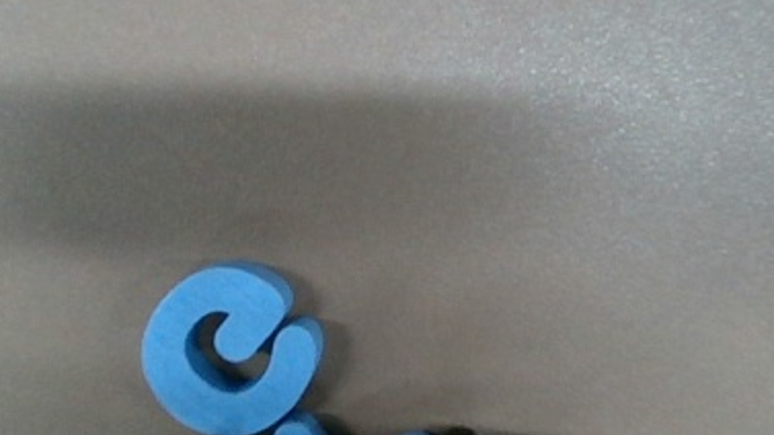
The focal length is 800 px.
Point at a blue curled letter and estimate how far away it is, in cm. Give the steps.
Position in the image: (224, 409)
Endpoints: (169, 411), (290, 291)
Apparent size = sqrt((290 - 169)^2 + (411 - 291)^2) = 170 px
True size: about 3.2 cm
Depth = focal length * true size / apparent size = 800 * 3.2 / 170 = 15.1 cm
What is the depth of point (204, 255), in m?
0.153
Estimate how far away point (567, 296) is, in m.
0.151
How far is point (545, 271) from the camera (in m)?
0.151
